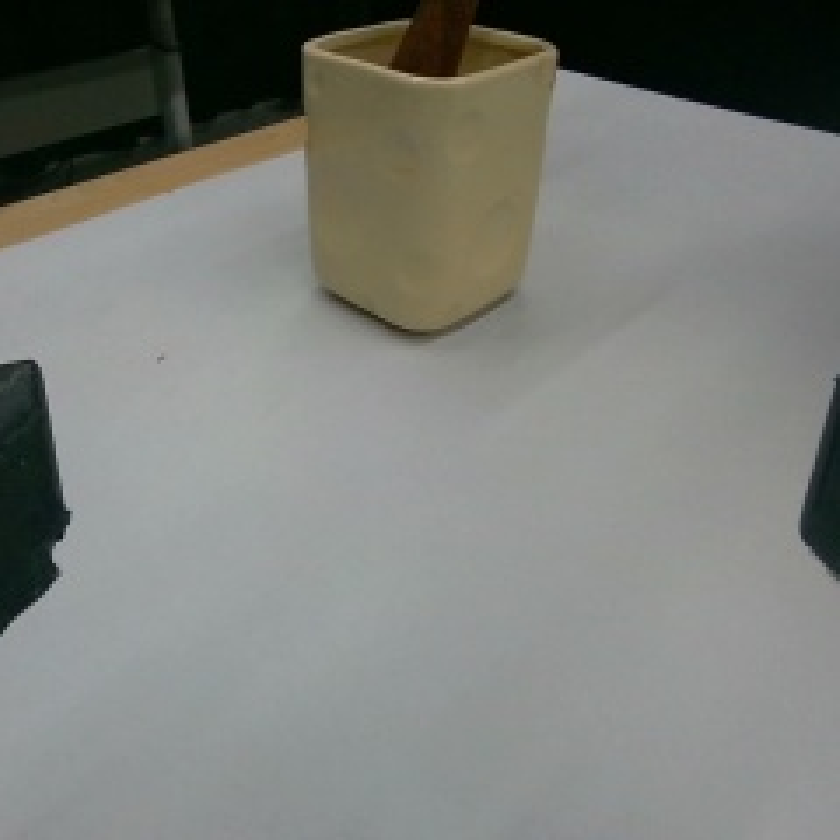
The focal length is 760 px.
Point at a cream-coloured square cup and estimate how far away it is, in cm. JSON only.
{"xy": [421, 145], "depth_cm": 27.9}
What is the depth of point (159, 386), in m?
0.310
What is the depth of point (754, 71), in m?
0.602
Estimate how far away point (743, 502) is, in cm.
26.4
